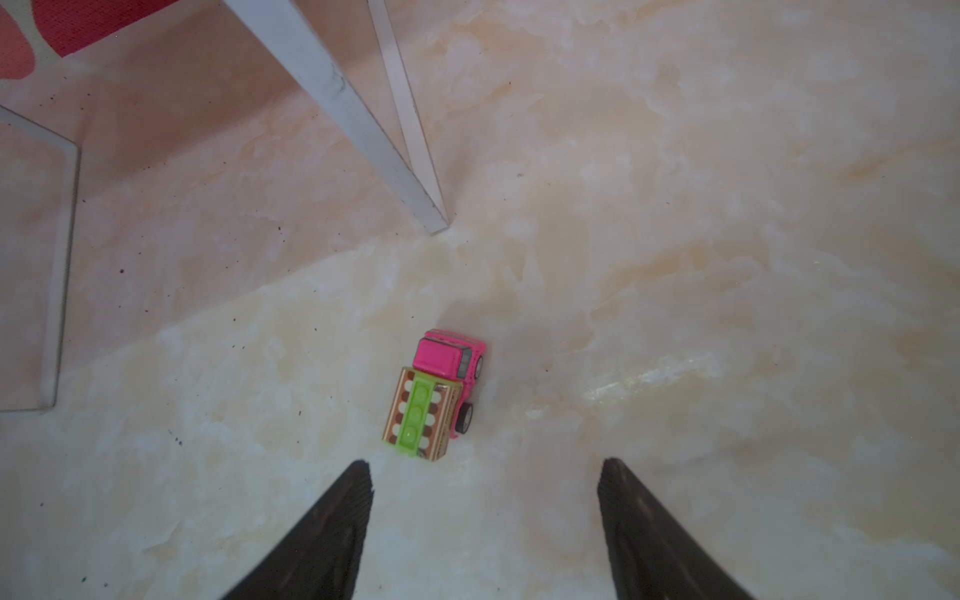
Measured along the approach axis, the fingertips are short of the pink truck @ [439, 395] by 1.6 in.
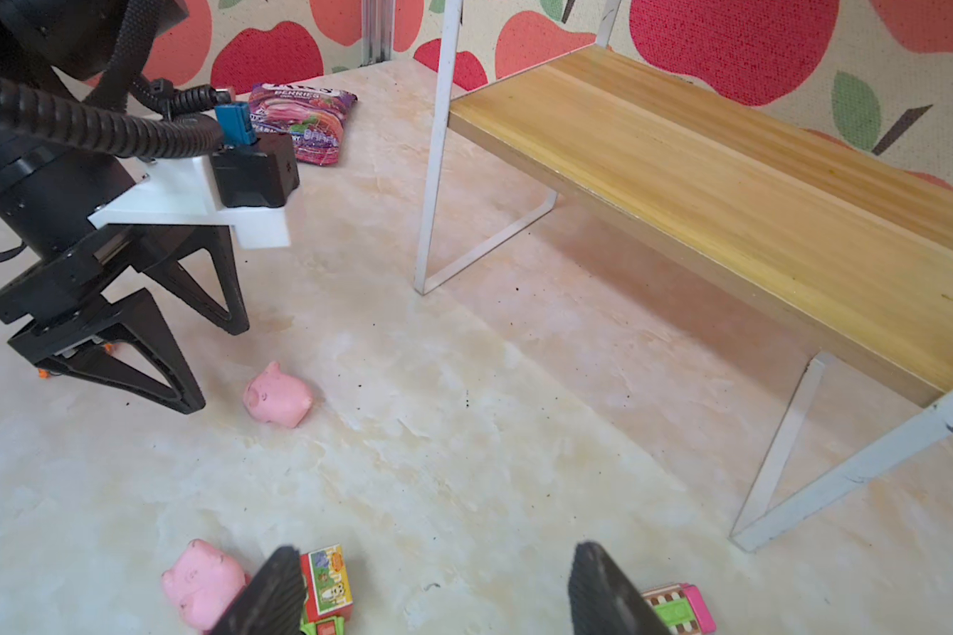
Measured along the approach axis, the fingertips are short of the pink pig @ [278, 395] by 7.8 in.
